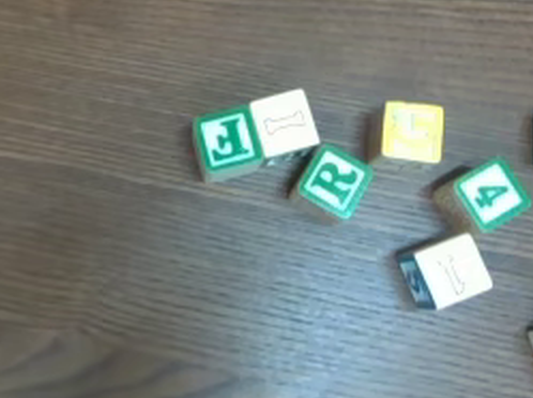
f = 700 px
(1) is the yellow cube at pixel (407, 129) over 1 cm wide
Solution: yes
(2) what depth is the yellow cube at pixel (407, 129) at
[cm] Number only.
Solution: 35.6
